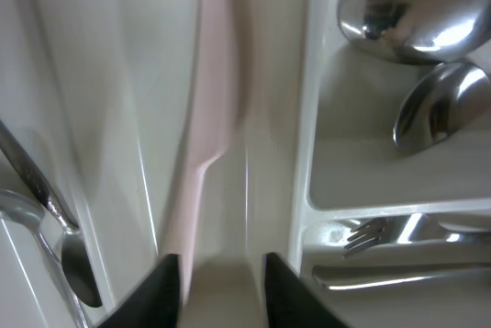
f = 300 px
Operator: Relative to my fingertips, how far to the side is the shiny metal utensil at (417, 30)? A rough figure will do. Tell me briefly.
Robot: Probably 9 cm to the right.
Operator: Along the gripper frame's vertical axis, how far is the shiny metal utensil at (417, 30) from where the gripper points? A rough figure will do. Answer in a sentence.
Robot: You'd move 7 cm up.
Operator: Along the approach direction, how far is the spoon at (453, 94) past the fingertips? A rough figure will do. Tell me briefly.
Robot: 7 cm more.
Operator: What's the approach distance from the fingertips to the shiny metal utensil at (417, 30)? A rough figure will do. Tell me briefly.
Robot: Close to 7 cm.
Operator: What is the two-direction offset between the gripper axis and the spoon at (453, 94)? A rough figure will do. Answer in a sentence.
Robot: You'd move 11 cm to the right and 4 cm up.
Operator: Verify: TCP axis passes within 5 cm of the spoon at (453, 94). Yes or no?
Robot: no
